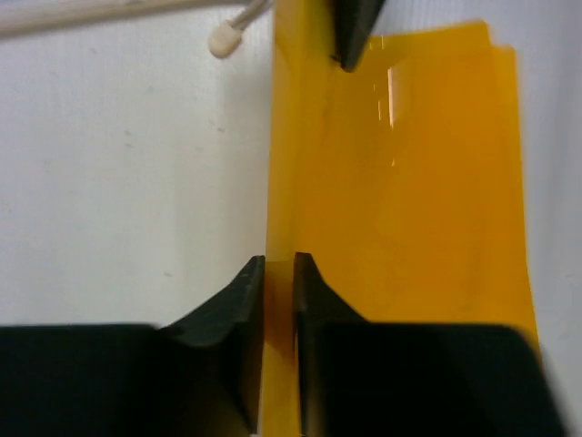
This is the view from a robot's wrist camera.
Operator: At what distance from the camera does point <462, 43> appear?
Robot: 23.0 cm.
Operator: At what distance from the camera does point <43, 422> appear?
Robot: 2.9 cm.
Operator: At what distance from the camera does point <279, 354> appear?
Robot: 12.0 cm.
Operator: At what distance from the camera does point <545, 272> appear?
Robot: 25.8 cm.
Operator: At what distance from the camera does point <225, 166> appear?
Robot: 23.4 cm.
